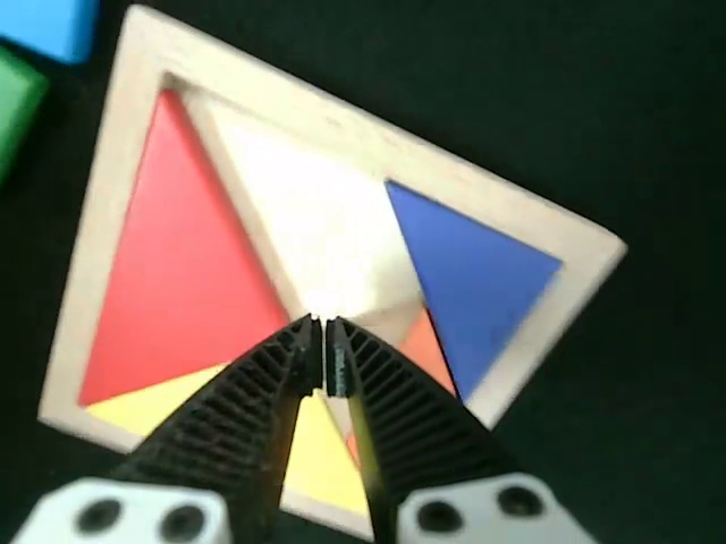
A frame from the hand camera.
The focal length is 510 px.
**How far away from the viewer does the surface at (x=599, y=439) sit in m? Roughly is fine.**
0.16 m

**Work out how far the surface at (x=351, y=169) is from the camera's viewpoint. Use m. Roughly is fine.**
0.13 m

**How far away from the viewer does the surface at (x=646, y=399) sit in m? Roughly is fine.**
0.15 m

**Estimate the camera's range to the surface at (x=539, y=375). Use m. Roughly is fine.**
0.15 m

**What's the camera's distance to the surface at (x=353, y=159) in m? Roughly is fine.**
0.13 m

**The surface at (x=353, y=159) and the surface at (x=256, y=41): distance in m? Roughly is fine.**
0.03 m

**Give me the depth of the surface at (x=256, y=41). Use m. Roughly is fine.**
0.12 m

